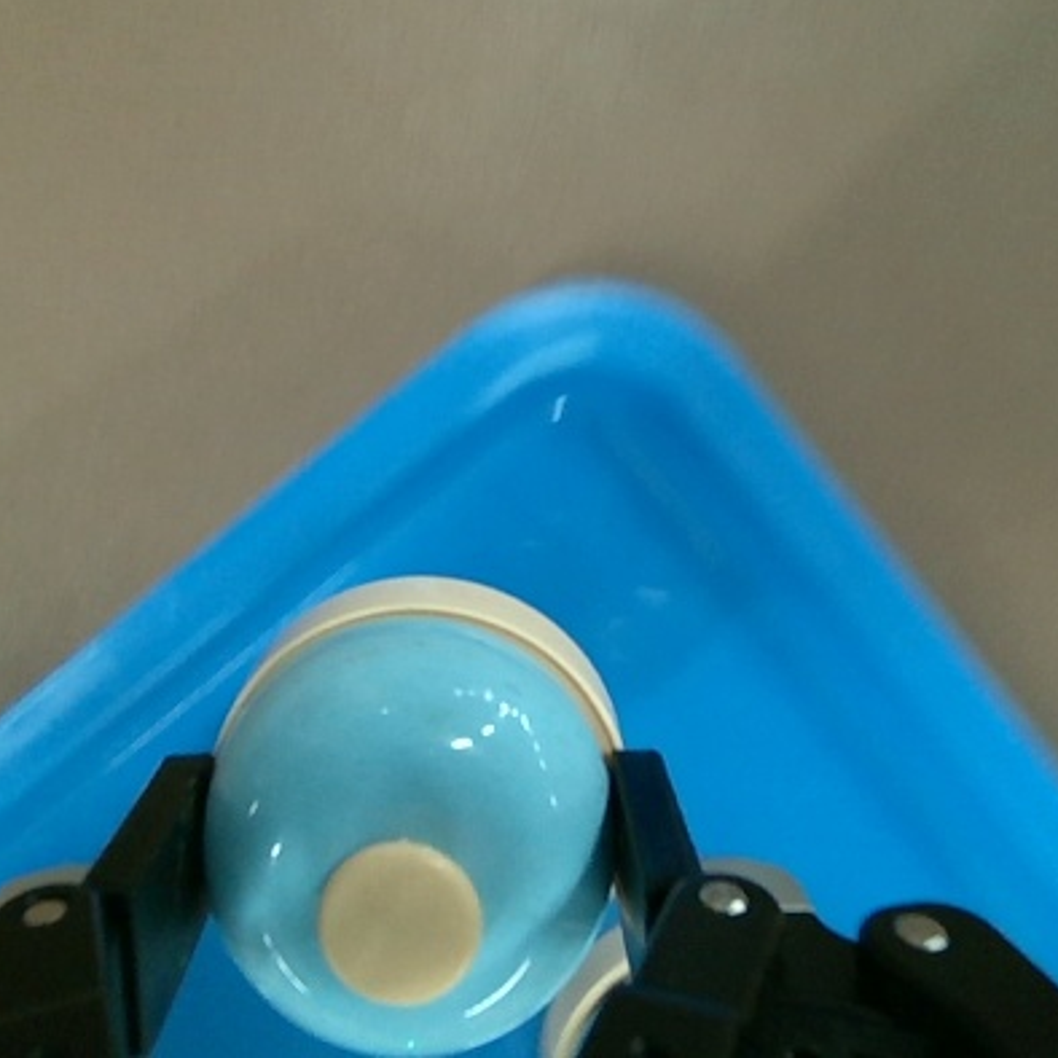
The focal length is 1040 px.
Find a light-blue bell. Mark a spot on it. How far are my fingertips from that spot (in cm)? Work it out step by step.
Where the fingertips would meet: at (410, 796), depth: about 16.4 cm
Light-blue bell: at (417, 769), depth: about 12.7 cm
Forward = object depth - fingertip depth = 12.7 - 16.4 = -3.7 cm
Right of the fingertips: about 0.3 cm
Down from the fingertips: about -1.7 cm
Straight-line distance = sqrt(forward^2 + right^2 + down^2) = sqrt((-3.7)^2 + 0.3^2 + (-1.7)^2) = 4.1 cm
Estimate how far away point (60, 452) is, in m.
0.223
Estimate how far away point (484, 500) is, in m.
0.225
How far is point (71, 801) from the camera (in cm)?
22.1
